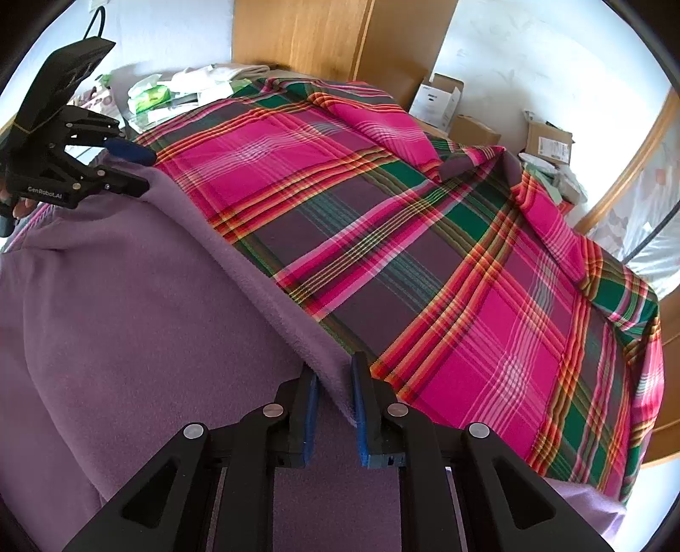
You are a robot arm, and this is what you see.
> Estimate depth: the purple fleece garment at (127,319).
Roughly 118 mm
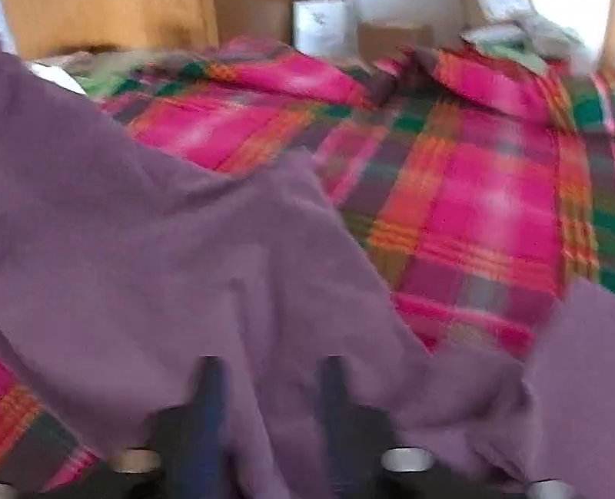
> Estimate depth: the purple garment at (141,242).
Roughly 273 mm
